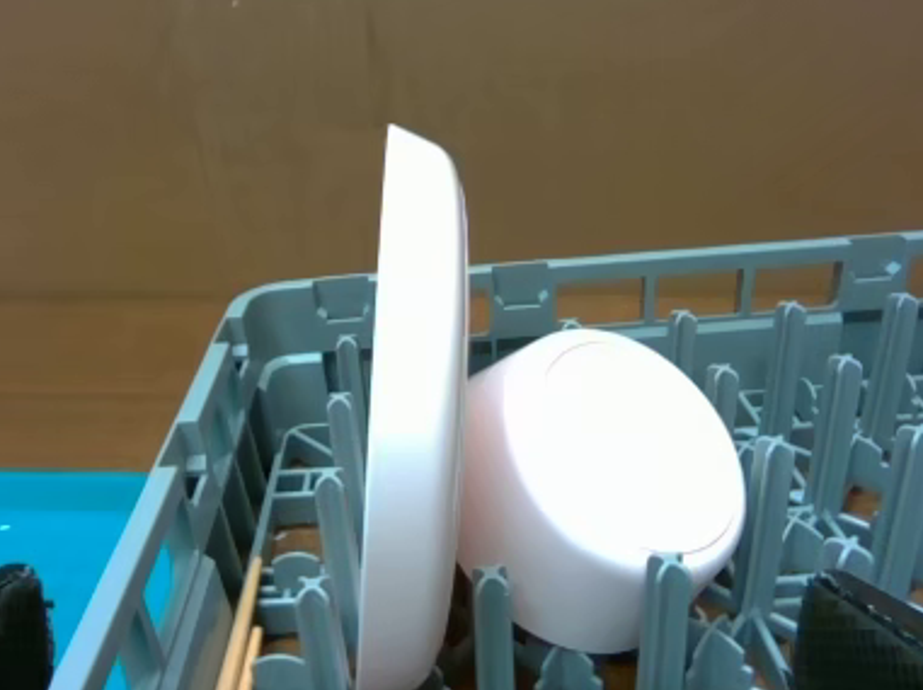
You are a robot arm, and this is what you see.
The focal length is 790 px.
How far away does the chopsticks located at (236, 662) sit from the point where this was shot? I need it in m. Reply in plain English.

The range from the camera to the chopsticks located at (236, 662) is 0.288 m.

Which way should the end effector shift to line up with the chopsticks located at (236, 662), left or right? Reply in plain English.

The chopsticks located at (236, 662) lies to the gripper's left.

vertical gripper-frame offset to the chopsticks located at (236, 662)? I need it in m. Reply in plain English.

The gripper's vertical error to the chopsticks located at (236, 662), expressed in its own frame, is 0.162 m down.

